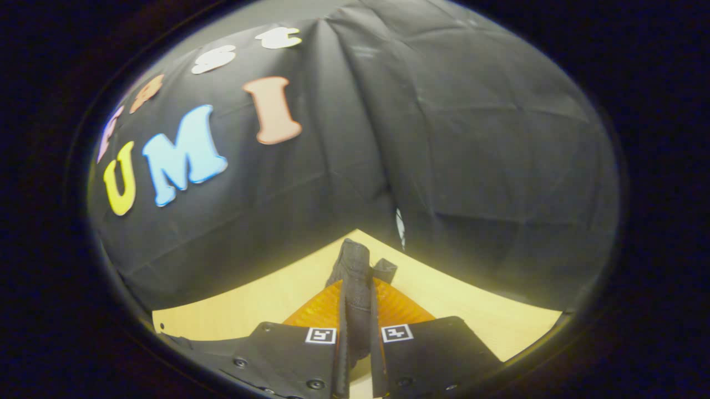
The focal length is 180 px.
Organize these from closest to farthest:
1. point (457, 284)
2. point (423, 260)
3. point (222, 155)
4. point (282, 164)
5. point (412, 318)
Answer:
point (412, 318)
point (457, 284)
point (222, 155)
point (282, 164)
point (423, 260)

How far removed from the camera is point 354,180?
68.1 cm

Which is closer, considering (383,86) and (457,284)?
(457,284)

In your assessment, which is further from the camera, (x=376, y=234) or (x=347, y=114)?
(x=376, y=234)

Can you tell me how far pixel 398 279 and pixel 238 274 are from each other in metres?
0.539

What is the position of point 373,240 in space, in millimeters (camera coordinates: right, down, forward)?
(49, 120, 503)

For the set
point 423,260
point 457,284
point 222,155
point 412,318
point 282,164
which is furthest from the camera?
point 423,260

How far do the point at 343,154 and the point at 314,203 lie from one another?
0.740 feet

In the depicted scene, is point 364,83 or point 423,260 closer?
point 364,83

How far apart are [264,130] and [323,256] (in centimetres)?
47.0

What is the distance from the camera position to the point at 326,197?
25.56 inches

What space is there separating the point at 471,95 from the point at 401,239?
72.7 centimetres

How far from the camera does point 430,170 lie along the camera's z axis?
52.8cm

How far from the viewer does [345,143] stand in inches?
24.00

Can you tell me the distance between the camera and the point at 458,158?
1.436 feet

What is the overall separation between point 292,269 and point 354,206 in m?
0.381

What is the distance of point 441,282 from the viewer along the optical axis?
28.3 centimetres

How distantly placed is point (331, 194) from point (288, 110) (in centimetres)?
38.0

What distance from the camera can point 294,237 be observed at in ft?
1.970

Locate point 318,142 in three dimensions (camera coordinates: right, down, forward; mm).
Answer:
(-132, -244, 579)

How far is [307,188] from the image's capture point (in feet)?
1.952

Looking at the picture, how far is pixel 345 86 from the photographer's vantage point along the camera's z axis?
52.2 cm

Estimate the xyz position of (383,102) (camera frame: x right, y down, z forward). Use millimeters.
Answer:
(90, -387, 504)
